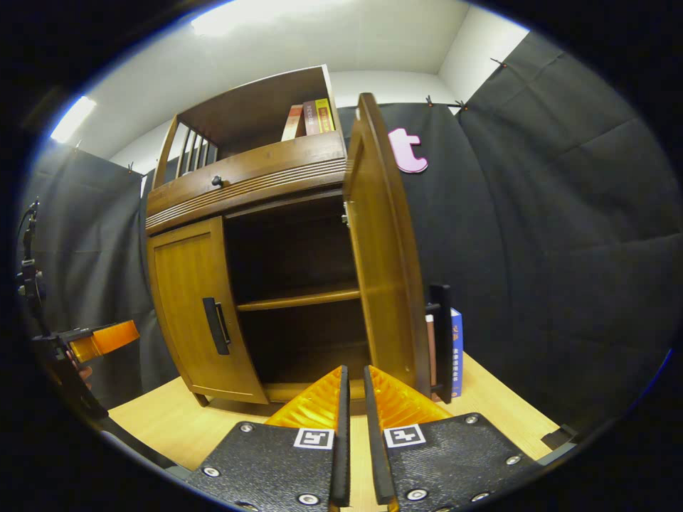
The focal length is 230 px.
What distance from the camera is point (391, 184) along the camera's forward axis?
0.132 m

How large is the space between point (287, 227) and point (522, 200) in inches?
38.68

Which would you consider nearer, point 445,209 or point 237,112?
point 237,112

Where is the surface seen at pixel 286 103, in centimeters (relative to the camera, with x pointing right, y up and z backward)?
(-20.1, 62.9, -63.0)

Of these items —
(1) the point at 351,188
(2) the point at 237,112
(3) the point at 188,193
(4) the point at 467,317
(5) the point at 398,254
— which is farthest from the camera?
(4) the point at 467,317

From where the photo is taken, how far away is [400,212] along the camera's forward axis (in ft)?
0.432

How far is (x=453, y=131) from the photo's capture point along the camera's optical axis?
855 millimetres

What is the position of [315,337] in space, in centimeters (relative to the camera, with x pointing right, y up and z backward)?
(-10.1, -35.5, -81.9)

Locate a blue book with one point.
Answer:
(456,342)

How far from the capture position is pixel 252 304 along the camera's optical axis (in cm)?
42.7

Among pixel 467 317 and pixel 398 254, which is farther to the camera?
pixel 467 317

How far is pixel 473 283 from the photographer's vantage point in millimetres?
812

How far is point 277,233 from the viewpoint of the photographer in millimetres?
828

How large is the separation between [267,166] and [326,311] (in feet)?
1.970

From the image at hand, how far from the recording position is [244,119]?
68.1 cm

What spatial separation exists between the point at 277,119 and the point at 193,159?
0.387 metres

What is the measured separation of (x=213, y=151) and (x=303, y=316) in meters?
0.957

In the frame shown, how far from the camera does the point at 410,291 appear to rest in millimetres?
129
